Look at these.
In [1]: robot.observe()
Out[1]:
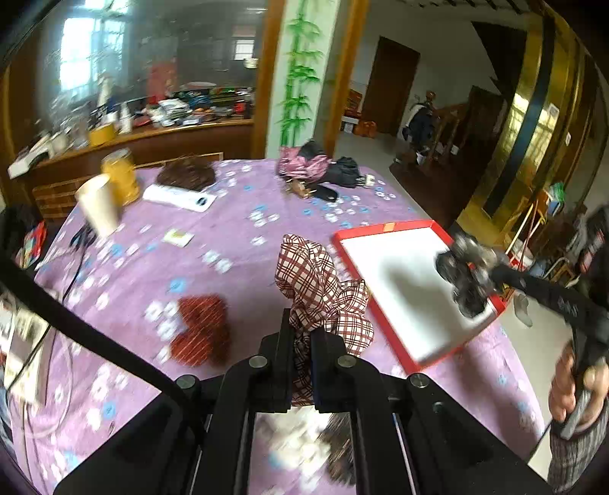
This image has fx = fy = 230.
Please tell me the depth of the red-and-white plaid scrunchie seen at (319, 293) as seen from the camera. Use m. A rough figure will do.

~0.11 metres

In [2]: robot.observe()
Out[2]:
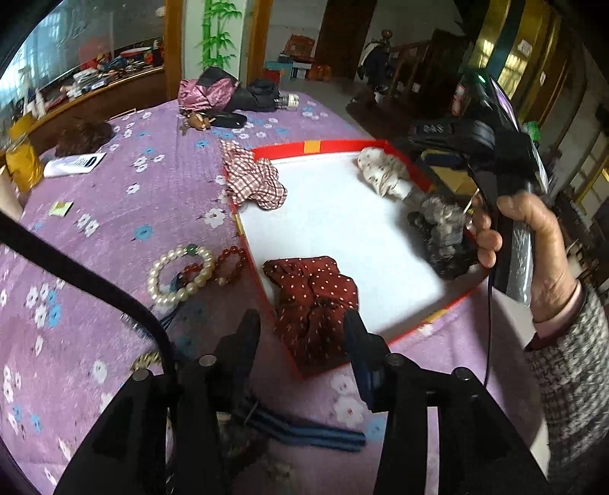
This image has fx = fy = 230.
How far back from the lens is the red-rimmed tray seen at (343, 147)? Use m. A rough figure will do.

~0.32 metres

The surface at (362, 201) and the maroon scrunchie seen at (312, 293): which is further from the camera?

the surface at (362, 201)

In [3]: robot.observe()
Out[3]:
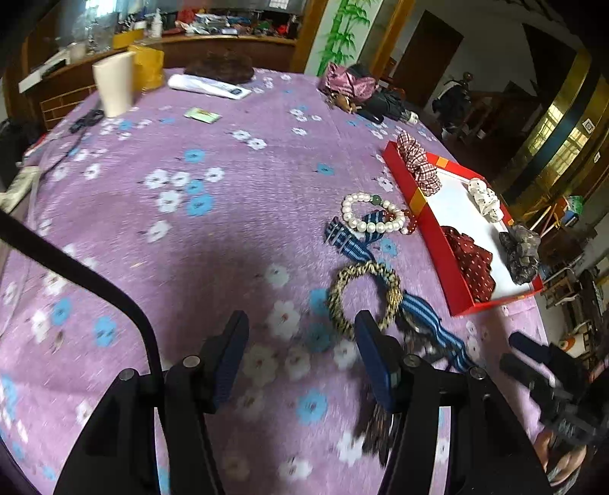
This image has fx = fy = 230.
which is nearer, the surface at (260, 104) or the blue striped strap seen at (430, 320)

the blue striped strap seen at (430, 320)

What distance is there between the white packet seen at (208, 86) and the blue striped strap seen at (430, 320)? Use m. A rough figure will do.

~0.47 metres

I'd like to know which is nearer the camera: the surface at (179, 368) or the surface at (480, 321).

the surface at (179, 368)

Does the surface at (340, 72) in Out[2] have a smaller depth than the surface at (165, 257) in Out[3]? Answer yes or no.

no

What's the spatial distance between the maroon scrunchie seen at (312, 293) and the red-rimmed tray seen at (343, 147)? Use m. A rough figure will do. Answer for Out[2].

~0.25 metres

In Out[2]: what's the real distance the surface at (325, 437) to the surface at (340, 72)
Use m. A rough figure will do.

~4.83 metres

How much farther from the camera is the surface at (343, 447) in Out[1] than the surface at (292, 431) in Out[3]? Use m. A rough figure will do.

0.07 metres

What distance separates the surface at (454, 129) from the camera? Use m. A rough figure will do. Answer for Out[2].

~0.15 metres

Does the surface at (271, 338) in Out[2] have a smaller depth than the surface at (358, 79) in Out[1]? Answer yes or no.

yes

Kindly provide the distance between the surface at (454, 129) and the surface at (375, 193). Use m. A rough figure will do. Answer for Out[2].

~0.15 metres

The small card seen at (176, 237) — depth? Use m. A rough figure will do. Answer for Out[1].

~0.36 metres

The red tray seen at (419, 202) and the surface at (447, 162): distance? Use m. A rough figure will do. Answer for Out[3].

~0.19 metres

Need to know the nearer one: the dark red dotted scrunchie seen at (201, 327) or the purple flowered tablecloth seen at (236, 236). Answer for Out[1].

the dark red dotted scrunchie

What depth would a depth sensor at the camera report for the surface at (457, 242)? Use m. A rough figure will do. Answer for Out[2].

~0.19 metres

